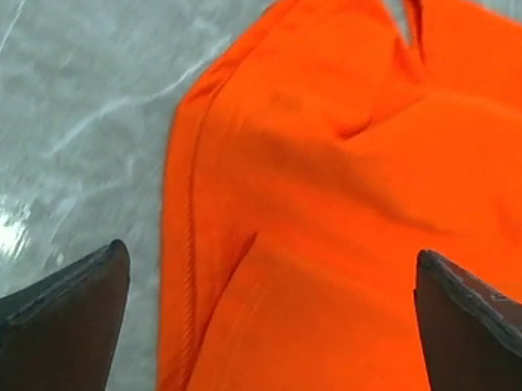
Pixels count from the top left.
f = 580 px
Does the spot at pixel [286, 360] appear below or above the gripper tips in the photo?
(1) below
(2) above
(1)
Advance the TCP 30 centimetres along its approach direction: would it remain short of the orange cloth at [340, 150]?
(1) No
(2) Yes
(1)
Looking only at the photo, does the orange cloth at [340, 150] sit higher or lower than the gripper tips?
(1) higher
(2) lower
(1)
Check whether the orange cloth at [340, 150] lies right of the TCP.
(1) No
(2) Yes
(2)
